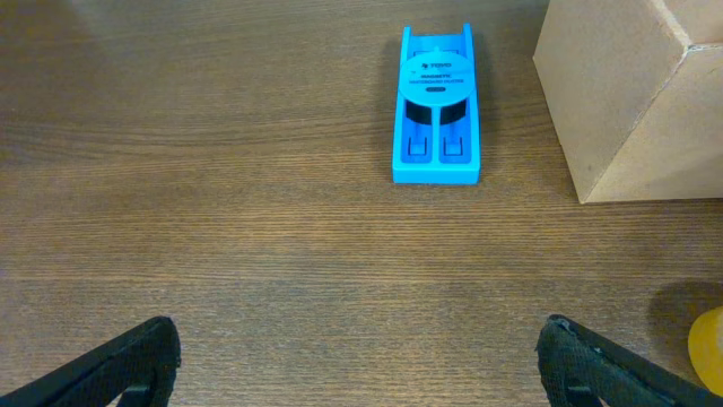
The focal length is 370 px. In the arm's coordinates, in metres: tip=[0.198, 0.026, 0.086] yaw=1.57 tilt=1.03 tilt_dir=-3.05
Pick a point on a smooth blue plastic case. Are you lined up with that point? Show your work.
Smooth blue plastic case: at (437, 140)
Where the gripper would land if lowered vertically: (389, 381)
Error right in the image: about 0.036 m
Error up in the image: about 0.132 m
Image right, in the arm's axes = (cos(yaw), sin(yaw)) = (cos(1.57), sin(1.57)) = (0.001, 1.000)
Image up, in the arm's axes = (-sin(yaw), cos(yaw)) = (-1.000, 0.001)
Move = error right * image right + error up * image up = 0.036 * (0.001, 1.000) + 0.132 * (-1.000, 0.001) = (-0.132, 0.036) m
New position = tip + move = (0.198, 0.026) + (-0.132, 0.036) = (0.066, 0.062) m
Length of the move = sqrt((-0.132)^2 + 0.036^2) = 0.137 m
Lined up (within 0.02 m)? 0.137 >= 0.02, so no
